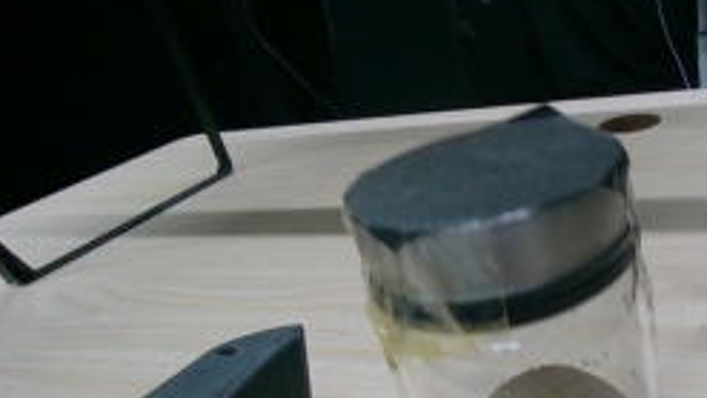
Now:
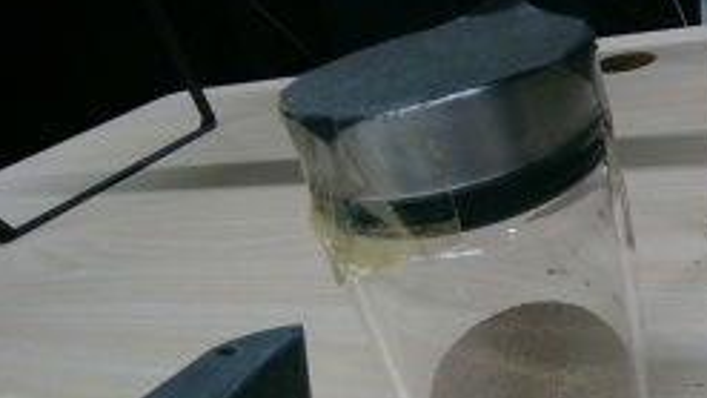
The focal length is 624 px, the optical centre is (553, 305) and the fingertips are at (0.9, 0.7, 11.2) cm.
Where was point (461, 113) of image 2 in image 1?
[515, 230]
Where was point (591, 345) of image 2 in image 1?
out of view
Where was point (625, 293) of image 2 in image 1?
[646, 375]
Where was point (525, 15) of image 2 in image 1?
[562, 127]
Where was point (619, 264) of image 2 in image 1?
[642, 351]
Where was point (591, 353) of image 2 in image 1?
out of view
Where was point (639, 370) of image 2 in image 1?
out of view
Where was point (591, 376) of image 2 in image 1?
out of view
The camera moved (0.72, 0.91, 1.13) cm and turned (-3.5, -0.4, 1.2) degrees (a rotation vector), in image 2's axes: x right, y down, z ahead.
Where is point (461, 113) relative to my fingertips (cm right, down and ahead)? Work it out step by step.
Same point in image 1: (515, 230)
Lens distortion: small
With the camera's turn undone = (515, 230) rotated by (3.5, 0.4, -1.2) degrees = (517, 192)
Disparity in y = 192 - 113 = 79 px
Pixels from centre = 192 - 305 = -113 px
Depth = (focal length × move down - pixels from centre × move ahead) / disparity = (624 × 0.91 - (-113) × 1.13) / 79 = (567.84 - (-127.69)) / 79 = 695.53 / 79 = 8.8 cm
Right of the camera = (x - centre x) × depth / focal length = (461 - 553) × 8.8 / 624 = -1.3 cm
Down from the camera = (y - centre y) × depth / focal length = (113 - 305) × 8.8 / 624 = -2.7 cm
From the fingertips = (right, down, depth) - fingertips = (-1.3, -2.7, 8.8) - (0.9, 0.7, 11.2) = (-2.2, -3.4, -2.4) cm
Between the fingers? no
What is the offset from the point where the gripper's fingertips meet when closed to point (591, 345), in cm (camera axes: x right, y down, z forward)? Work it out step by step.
Same point in image 1: out of view, so can't triangulate
Estimated depth ≈ 11.8 cm
Right of the camera = (x - centre x) × depth / focal length = (591 - 553) × 11.8 / 624 = 0.7 cm
Down from the camera = (y - centre y) × depth / focal length = (345 - 305) × 11.8 / 624 = 0.8 cm
From the fingertips = (right, down, depth) - fingertips = (0.7, 0.8, 11.8) - (0.9, 0.7, 11.2) = (-0.2, 0.1, 0.6) cm
Between the fingers? maybe
